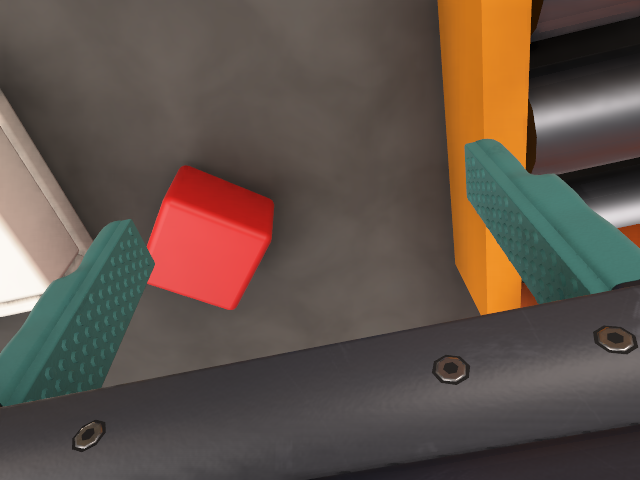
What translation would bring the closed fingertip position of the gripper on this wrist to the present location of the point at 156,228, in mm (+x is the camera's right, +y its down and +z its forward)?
(-67, 6, 52)

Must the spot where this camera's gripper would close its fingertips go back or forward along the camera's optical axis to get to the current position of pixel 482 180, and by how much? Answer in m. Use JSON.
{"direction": "back", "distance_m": 0.021}

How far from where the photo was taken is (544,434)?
4.9cm

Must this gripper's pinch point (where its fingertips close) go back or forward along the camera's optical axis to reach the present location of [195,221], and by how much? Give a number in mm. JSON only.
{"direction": "forward", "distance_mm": 50}

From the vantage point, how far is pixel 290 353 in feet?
0.221

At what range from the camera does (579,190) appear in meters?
0.215

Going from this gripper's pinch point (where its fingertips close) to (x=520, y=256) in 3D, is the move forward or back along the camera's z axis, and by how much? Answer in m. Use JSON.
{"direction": "back", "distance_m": 0.039}

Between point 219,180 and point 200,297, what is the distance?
0.196 ft

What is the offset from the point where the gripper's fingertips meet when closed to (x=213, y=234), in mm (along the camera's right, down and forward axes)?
(-42, 9, 54)

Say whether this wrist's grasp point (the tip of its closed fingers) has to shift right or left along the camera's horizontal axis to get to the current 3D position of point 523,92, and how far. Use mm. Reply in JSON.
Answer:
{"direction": "right", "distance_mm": 80}

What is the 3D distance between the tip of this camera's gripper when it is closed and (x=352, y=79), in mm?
89

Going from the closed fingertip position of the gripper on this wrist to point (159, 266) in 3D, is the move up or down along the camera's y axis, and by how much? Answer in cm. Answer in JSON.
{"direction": "down", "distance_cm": 2.4}

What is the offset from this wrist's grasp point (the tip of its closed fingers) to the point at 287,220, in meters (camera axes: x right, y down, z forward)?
(-0.011, 0.000, 0.098)

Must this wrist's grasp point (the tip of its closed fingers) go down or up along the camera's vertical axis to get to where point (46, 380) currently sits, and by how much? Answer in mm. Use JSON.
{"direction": "down", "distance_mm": 42}

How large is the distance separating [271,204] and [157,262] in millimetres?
63

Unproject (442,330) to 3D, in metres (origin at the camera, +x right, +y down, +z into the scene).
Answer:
(0.017, 0.013, 0.064)

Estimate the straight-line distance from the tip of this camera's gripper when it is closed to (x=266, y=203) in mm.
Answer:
84

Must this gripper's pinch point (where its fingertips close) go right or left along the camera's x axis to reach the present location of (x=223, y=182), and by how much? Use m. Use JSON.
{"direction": "left", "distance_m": 0.042}

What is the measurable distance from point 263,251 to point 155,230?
0.163ft

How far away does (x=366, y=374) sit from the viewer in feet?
0.200
